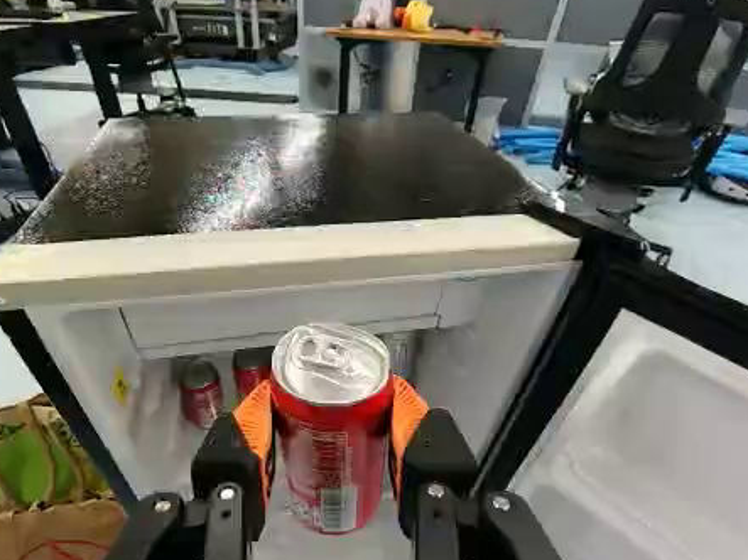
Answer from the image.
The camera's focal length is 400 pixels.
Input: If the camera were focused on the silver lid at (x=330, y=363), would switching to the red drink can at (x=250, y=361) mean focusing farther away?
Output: Yes
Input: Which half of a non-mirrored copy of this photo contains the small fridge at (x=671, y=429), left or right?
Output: Right
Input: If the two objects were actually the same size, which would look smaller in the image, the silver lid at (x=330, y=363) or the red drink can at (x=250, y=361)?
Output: The red drink can
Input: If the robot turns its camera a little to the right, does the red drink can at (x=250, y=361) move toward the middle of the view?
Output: No
